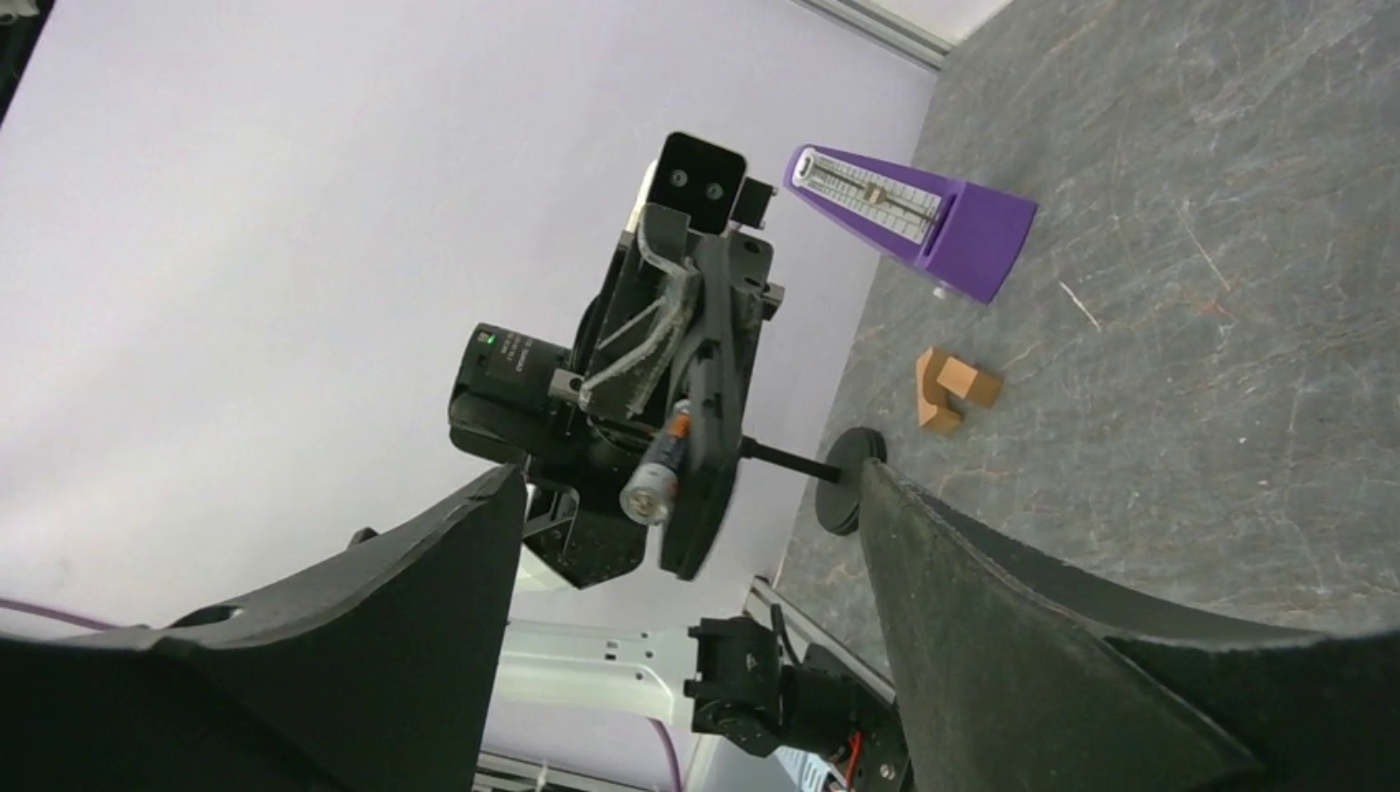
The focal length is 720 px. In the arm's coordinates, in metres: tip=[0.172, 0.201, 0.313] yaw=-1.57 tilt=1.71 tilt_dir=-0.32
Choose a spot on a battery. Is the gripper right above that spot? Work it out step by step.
Battery: pixel (656, 484)
Where the gripper would land: (708, 486)
Error right in the image ≈ -0.007 m
Error up in the image ≈ 0.003 m
Image right, in the arm's axes = (cos(yaw), sin(yaw)) = (cos(-1.57), sin(-1.57)) = (0.001, -1.000)
Image up, in the arm's axes = (-sin(yaw), cos(yaw)) = (1.000, 0.001)
Move = error right · image right + error up · image up = -0.007 · (0.001, -1.000) + 0.003 · (1.000, 0.001) = (0.003, 0.007) m
Goal = tip + move = (0.172, 0.201) + (0.003, 0.007) = (0.175, 0.208) m
Distance to move = √(0.003² + 0.007²) = 0.008 m
Lined up (within 0.02 m)? 0.008 < 0.02, so yes
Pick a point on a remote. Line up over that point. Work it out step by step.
Remote: pixel (714, 372)
Where the gripper would land: (708, 486)
Error right in the image ≈ 0.005 m
Error up in the image ≈ 0.041 m
Image right, in the arm's axes = (cos(yaw), sin(yaw)) = (cos(-1.57), sin(-1.57)) = (0.001, -1.000)
Image up, in the arm's axes = (-sin(yaw), cos(yaw)) = (1.000, 0.001)
Move = error right · image right + error up · image up = 0.005 · (0.001, -1.000) + 0.041 · (1.000, 0.001) = (0.041, -0.005) m
Goal = tip + move = (0.172, 0.201) + (0.041, -0.005) = (0.213, 0.196) m
Distance to move = √(0.041² + (-0.005)²) = 0.041 m
Lined up before moving (within 0.02 m)? 0.041 ≥ 0.02, so no
